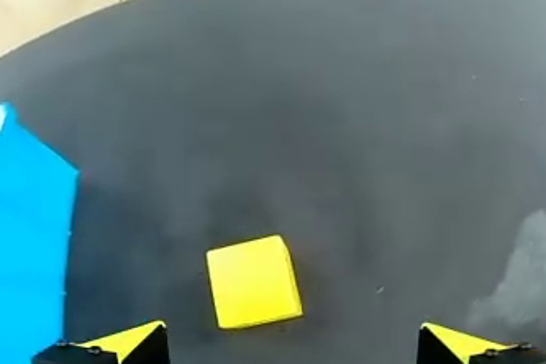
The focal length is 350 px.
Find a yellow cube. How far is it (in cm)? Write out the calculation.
Position in the image: (251, 273)
Opposite edges: (212, 292), (294, 274)
Size in the image = sqrt((294 - 212)^2 + (292 - 274)^2) = 84 px
Physical size ≈ 3.1 cm
Distance from the camera = focal length * physical size / size in the image = 350 * 3.1 / 84 = 12.9 cm
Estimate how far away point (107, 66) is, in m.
0.208
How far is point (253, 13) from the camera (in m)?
0.210
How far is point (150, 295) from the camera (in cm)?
15.4
